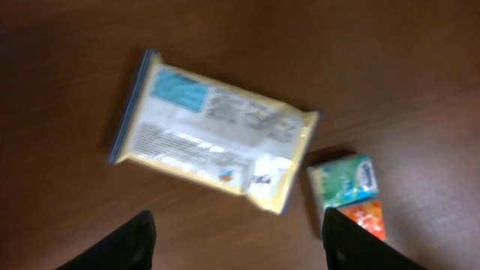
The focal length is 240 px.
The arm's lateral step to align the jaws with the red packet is 15 cm right.
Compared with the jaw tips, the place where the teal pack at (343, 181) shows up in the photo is higher.
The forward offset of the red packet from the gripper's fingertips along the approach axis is 16 cm.
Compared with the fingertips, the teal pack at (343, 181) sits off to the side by 12 cm right.
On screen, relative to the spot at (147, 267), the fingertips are higher.
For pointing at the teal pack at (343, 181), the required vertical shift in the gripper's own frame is down.
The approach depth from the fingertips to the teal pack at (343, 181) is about 17 cm.
